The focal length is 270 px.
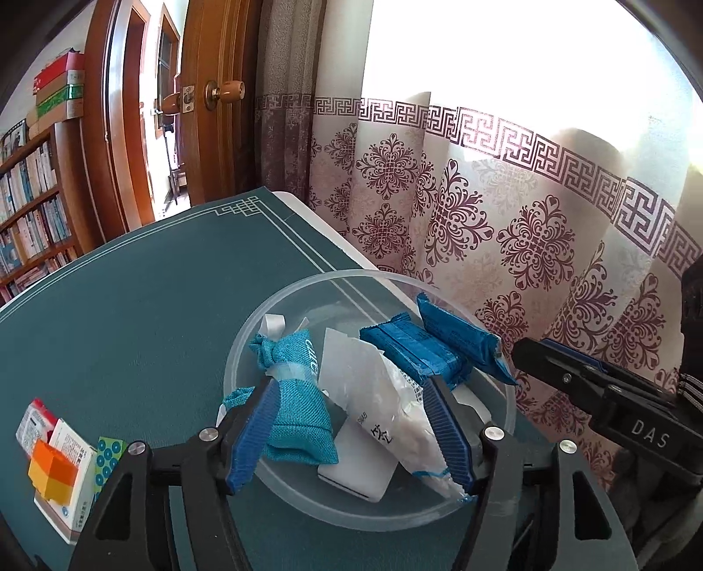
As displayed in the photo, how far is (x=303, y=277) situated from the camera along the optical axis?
0.30m

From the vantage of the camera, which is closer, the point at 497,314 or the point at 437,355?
the point at 437,355

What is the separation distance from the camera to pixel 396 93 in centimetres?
38.1

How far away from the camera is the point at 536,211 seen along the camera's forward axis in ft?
0.92

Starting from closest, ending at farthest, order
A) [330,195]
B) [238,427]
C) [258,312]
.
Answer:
[238,427] → [258,312] → [330,195]

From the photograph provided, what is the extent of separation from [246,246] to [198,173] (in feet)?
0.87

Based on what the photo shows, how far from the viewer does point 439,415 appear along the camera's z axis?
91 mm

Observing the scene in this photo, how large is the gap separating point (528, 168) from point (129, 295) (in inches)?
19.88

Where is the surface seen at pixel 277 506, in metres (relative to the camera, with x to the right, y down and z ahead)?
(-0.051, 0.132, 0.141)

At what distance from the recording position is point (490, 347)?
17.0 cm

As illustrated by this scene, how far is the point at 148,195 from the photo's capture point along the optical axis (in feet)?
5.36

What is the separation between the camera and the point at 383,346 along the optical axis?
21.8 centimetres

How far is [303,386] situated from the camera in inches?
6.11

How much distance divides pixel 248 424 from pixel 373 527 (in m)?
0.10

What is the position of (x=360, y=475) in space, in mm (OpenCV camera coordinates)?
(4, 101, 142)

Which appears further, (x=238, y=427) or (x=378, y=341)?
(x=378, y=341)

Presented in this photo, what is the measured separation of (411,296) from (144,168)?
92.70 inches
